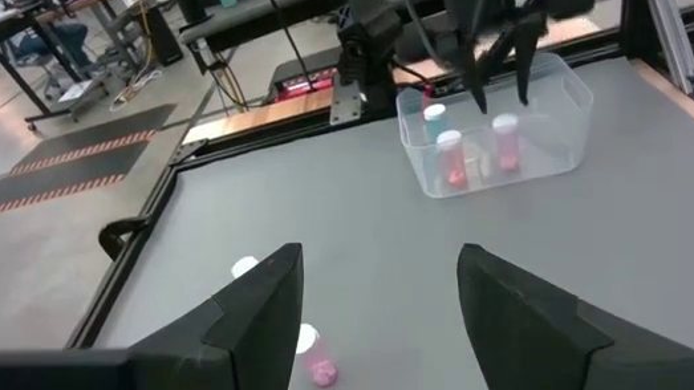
What is the depth value of the spot at pixel (604, 317)? Measure in centimeters.

6.8cm.

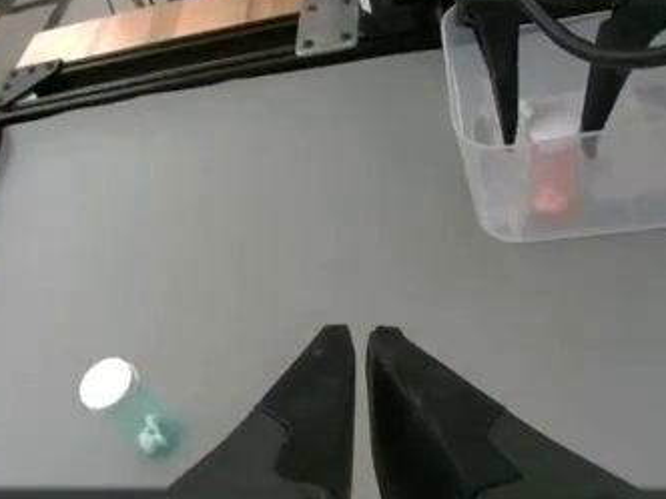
What is the depth value of the spot at pixel (103, 249)? Measure in centimeters.

45.6cm.

